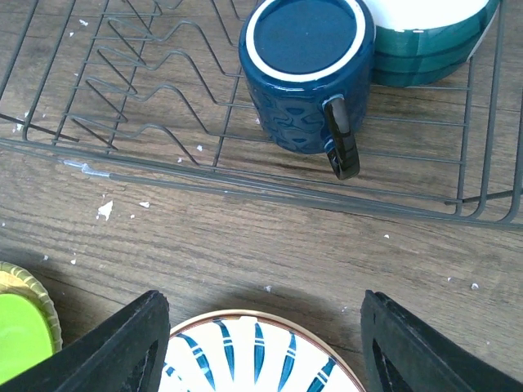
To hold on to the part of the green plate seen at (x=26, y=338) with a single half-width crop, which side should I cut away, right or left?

right

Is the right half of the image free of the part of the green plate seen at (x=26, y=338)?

yes

